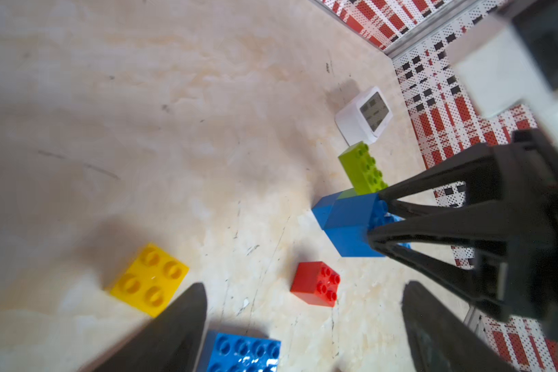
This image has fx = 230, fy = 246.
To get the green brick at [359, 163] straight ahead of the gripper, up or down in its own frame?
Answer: Down
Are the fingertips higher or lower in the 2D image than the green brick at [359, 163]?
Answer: Lower
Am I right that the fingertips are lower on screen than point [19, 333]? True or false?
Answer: False
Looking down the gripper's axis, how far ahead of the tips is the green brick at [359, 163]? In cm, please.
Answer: Approx. 15.7 centimeters
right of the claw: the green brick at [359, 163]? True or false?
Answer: True
